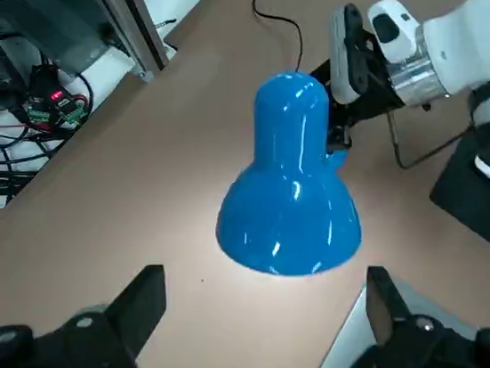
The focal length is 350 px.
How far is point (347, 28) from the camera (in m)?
0.372
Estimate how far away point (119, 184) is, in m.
0.528
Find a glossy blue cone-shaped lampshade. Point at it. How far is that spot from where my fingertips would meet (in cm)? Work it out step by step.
Where the fingertips would meet: pixel (267, 271), depth ≈ 15.6 cm
Glossy blue cone-shaped lampshade: pixel (287, 220), depth ≈ 23.1 cm
Ahead = object depth - fingertip depth = 23.1 - 15.6 = 7.5 cm
Right of the fingertips ≈ 0.9 cm
Down from the fingertips ≈ -1.0 cm
Total distance = √(ahead² + right² + down²) = √(7.5² + 0.9² + (-1.0)²) = 7.6 cm
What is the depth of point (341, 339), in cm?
50.6
